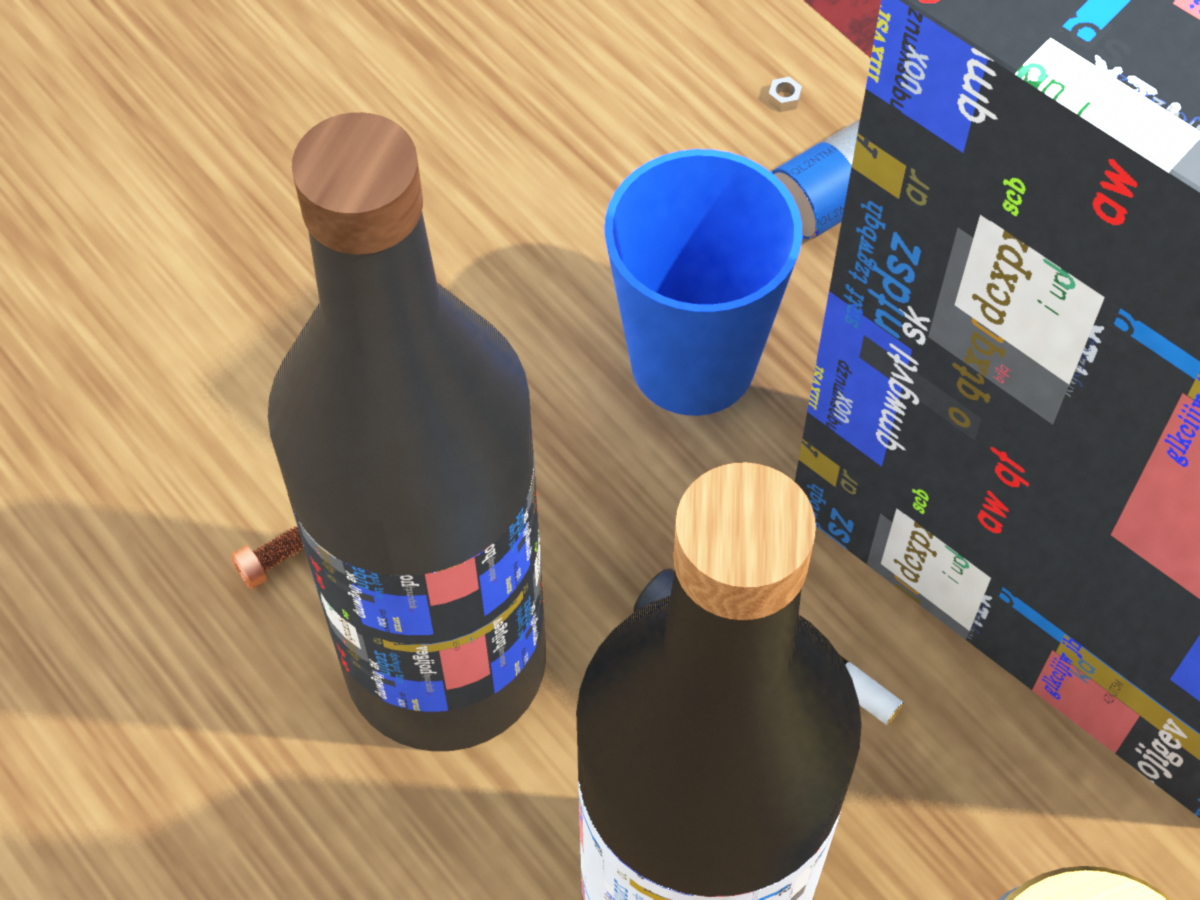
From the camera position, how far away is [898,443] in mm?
666

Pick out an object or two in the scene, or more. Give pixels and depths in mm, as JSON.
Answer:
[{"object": "cup", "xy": [700, 256], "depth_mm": 774}, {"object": "nut", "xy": [784, 87], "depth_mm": 858}]

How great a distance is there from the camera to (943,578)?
0.712 metres

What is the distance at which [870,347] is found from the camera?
63.5cm

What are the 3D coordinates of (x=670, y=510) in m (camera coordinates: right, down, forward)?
(0.027, 0.023, 0.761)

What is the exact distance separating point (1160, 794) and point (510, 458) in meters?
0.296

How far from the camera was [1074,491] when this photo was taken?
60.8 cm

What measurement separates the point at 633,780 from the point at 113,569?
1.047 ft

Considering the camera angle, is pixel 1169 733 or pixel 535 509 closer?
pixel 535 509

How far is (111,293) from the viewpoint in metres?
0.810

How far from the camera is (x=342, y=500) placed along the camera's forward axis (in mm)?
550

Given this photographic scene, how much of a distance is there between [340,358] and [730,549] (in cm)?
14.8

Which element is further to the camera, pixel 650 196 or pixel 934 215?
pixel 650 196

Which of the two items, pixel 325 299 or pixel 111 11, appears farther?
pixel 111 11

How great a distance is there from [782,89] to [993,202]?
337 millimetres

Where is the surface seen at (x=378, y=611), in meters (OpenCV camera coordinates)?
(-0.069, 0.050, 0.609)

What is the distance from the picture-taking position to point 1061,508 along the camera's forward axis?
2.037 ft

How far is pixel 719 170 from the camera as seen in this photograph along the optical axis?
2.406 feet
